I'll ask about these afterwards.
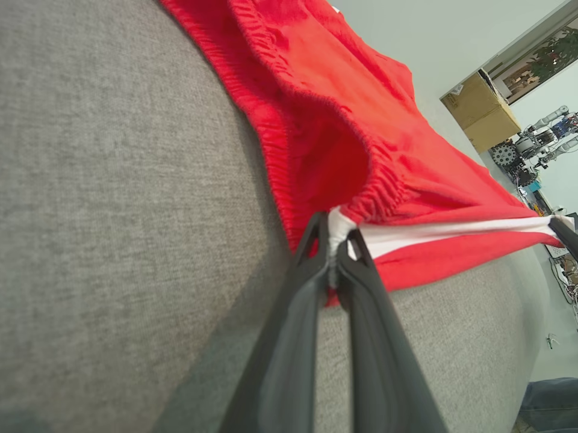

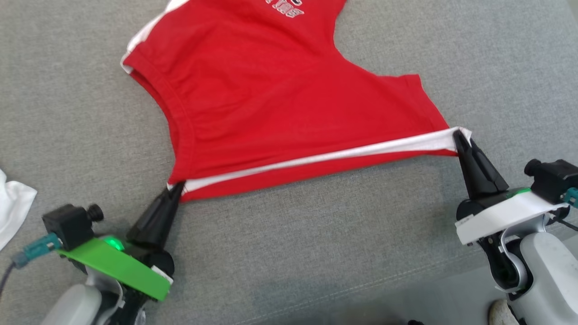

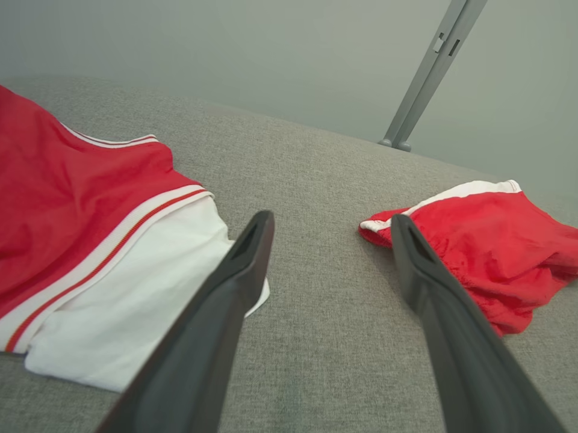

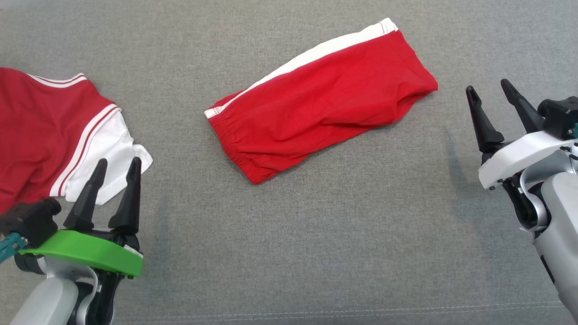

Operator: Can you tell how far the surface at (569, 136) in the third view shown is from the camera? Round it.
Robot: 0.69 m
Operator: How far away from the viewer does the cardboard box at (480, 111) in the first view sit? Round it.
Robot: 1.02 m
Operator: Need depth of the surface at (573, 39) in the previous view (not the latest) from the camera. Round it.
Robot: 0.53 m
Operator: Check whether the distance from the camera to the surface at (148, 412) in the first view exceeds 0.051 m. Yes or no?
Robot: yes
